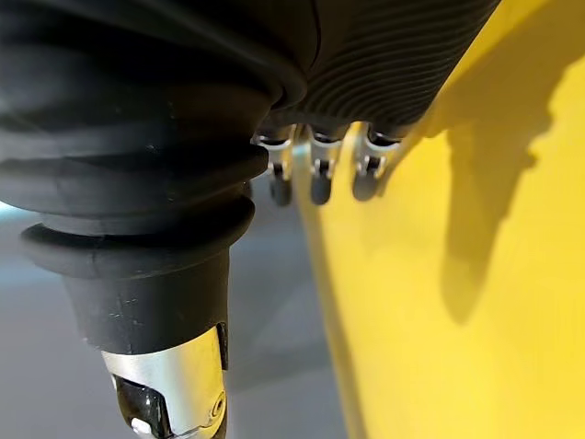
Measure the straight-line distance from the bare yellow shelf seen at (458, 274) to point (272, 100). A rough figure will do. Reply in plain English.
Going straight from the bare yellow shelf seen at (458, 274) to point (272, 100) covers 7 inches.

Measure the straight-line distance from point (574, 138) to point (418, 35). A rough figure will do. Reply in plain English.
Going straight from point (574, 138) to point (418, 35) covers 4 inches.

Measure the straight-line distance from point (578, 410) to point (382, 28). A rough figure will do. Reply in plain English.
Going straight from point (578, 410) to point (382, 28) covers 7 inches.

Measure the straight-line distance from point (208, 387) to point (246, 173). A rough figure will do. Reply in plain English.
Going straight from point (208, 387) to point (246, 173) covers 3 inches.

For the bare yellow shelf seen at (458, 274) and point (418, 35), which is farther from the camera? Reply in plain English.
Seen from the camera, of the bare yellow shelf seen at (458, 274) and point (418, 35) the further one is the bare yellow shelf seen at (458, 274).

